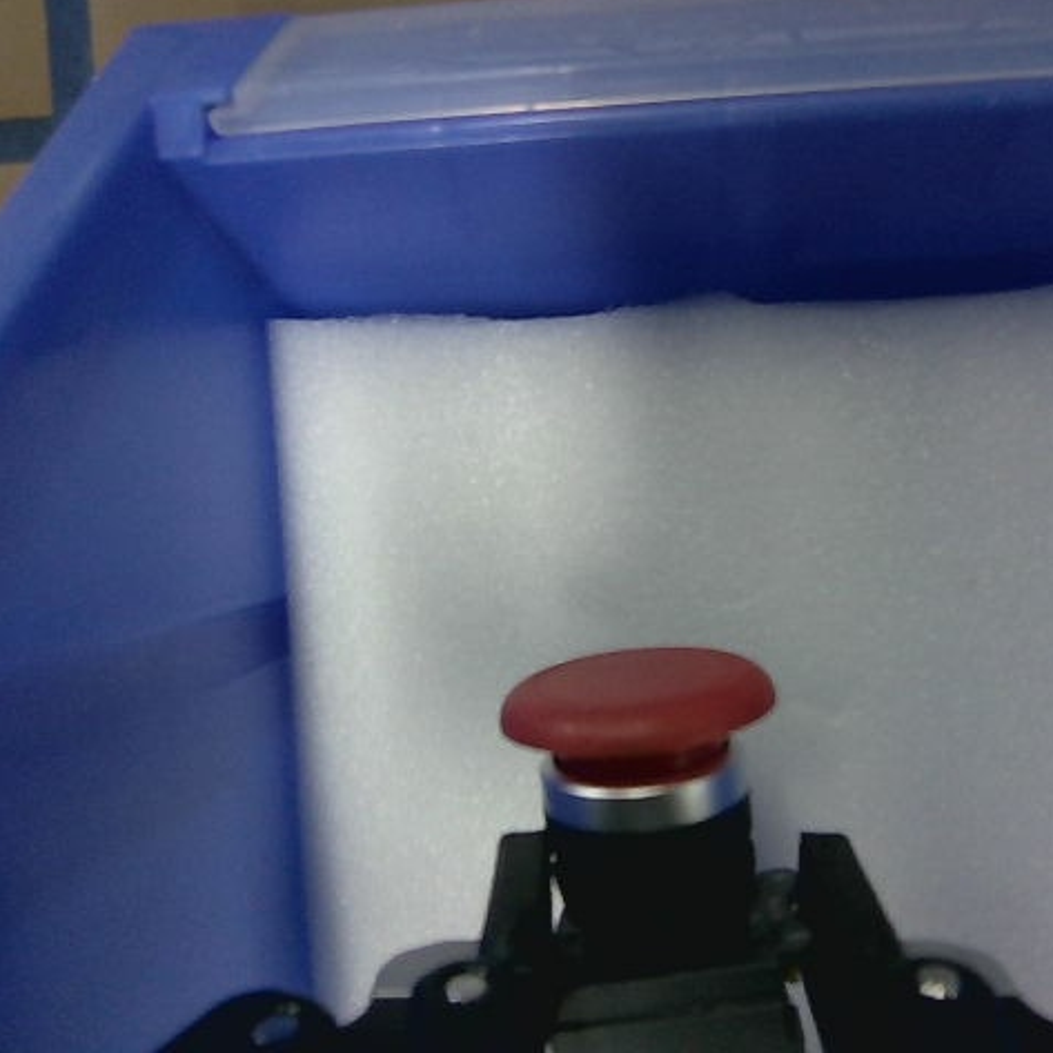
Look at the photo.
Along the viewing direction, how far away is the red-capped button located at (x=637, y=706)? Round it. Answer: 15 centimeters
